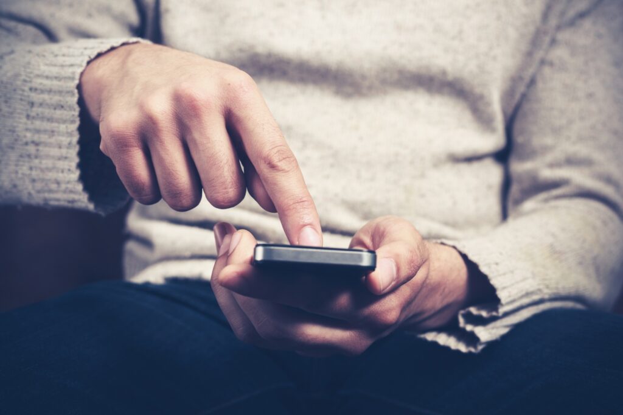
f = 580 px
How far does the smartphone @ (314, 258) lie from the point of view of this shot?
27.8 centimetres

